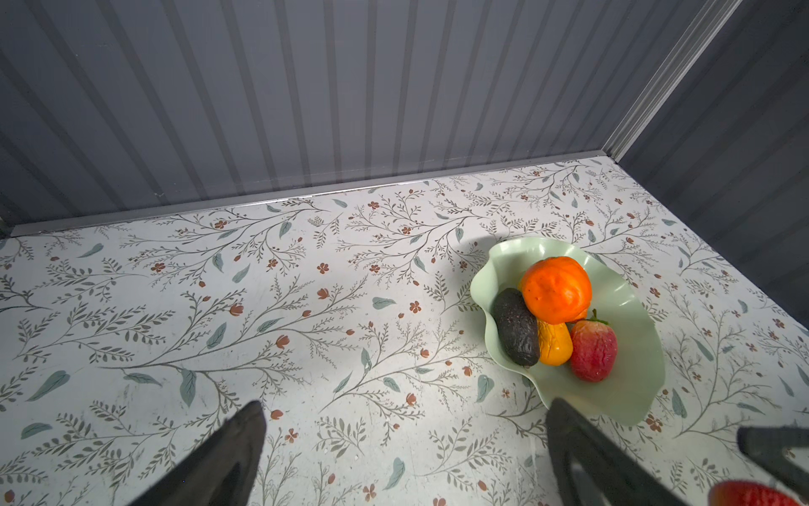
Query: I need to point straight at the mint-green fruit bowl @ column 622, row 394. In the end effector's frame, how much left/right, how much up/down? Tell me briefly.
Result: Move 24.2 centimeters right and 18.4 centimeters down.
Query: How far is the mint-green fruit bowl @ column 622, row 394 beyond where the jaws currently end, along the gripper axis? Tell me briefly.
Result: Close to 15.0 centimeters.
